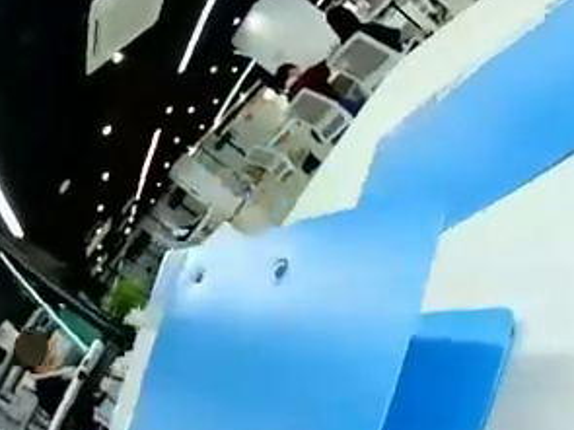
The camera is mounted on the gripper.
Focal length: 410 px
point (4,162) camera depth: 329.1 centimeters
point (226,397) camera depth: 15.6 centimeters
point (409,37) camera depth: 290.2 centimeters
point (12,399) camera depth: 413.3 centimeters
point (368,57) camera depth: 281.9 centimeters
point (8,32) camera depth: 225.6 centimeters
